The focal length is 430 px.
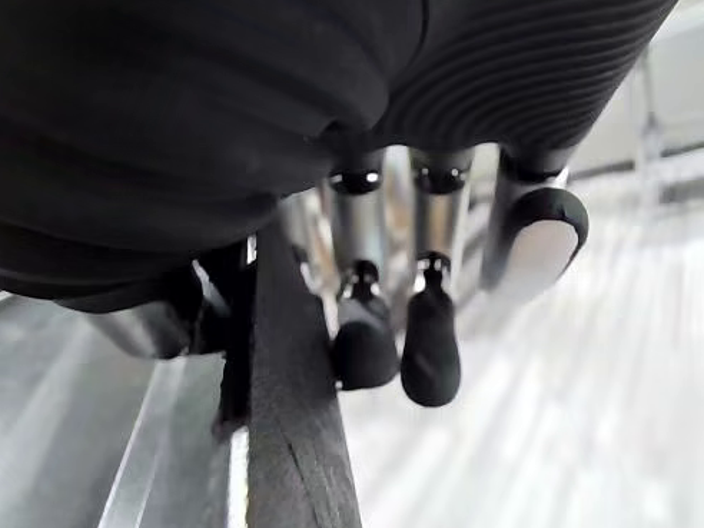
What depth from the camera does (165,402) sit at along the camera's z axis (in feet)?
0.211

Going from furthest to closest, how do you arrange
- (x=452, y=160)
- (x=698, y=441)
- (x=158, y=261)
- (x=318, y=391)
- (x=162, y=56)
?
(x=698, y=441), (x=452, y=160), (x=318, y=391), (x=158, y=261), (x=162, y=56)

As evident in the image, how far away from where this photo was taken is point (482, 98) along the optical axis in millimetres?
74

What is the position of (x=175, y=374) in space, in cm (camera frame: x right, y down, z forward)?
(-2.8, 1.8, 7.0)

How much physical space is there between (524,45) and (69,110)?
57 mm

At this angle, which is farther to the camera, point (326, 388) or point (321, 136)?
point (326, 388)

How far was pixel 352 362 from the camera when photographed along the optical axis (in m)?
0.117

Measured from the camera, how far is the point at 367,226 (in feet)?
0.475

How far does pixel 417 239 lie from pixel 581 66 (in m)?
0.057

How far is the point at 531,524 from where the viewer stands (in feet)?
2.245

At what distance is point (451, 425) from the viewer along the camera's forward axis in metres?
1.010

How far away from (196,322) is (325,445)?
3.5 centimetres

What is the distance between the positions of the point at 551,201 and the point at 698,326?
116.2 cm

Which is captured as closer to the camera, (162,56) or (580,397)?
(162,56)

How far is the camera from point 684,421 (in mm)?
747

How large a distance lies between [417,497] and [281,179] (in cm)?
93.1

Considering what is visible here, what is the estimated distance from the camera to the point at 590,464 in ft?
2.453

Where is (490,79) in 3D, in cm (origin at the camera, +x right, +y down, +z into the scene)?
(2.1, -2.8, 7.0)

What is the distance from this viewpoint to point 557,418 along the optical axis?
2.907ft

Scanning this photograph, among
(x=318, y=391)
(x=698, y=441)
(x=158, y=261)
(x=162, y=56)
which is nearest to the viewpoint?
(x=162, y=56)

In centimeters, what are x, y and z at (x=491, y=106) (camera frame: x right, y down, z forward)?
(2.4, -2.6, 7.6)
